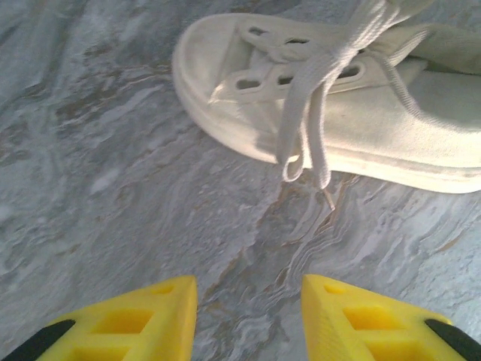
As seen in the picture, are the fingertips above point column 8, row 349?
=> Yes.
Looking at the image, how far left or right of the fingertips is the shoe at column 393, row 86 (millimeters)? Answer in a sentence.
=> The left/right gap between the gripper fingers and the shoe at column 393, row 86 measures 72 mm to the right.
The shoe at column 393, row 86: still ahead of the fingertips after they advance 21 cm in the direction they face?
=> no
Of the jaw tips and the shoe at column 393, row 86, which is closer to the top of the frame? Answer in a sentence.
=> The shoe at column 393, row 86 is nearer the top of the frame than the jaw tips.
